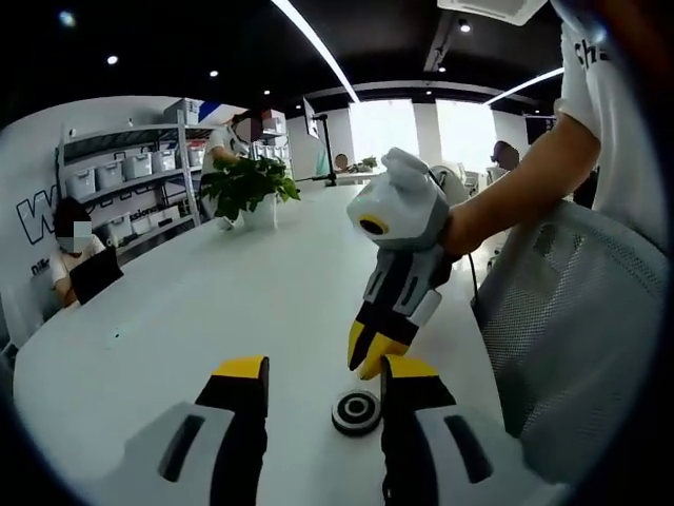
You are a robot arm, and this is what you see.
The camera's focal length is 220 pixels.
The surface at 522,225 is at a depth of 0.7 ft.
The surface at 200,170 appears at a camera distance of 7.7 ft.
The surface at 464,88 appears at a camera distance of 11.4 ft.
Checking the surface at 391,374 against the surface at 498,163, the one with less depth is the surface at 391,374.
